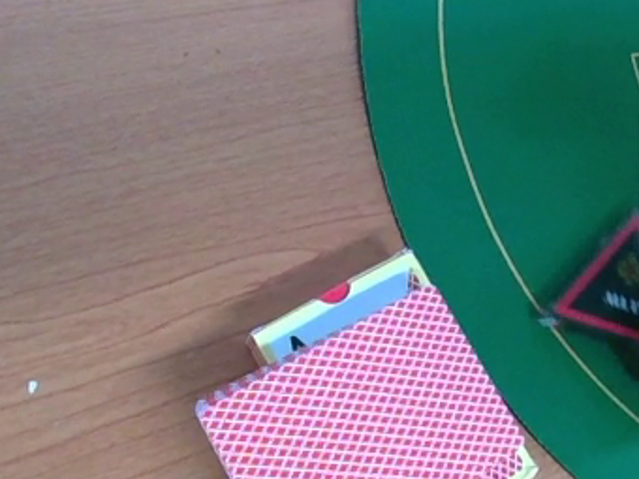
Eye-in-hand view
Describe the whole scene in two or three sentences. A wooden surface fills the left side, with a curved green mat marked by a thin pale line on the right. At the bottom, a deck of cards with a red and white crosshatch back rests on an open card box. A dark object with a red border is partly visible at the right edge.
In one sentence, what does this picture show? It shows playing cards and their box on a wooden surface beside a green mat, seen from above.
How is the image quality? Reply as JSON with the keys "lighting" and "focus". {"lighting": "bright enough to see clearly", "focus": "somewhat soft, with the object at the right edge blurry"}
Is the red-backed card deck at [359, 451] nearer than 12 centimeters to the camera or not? No.
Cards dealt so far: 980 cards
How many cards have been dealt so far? 980 cards
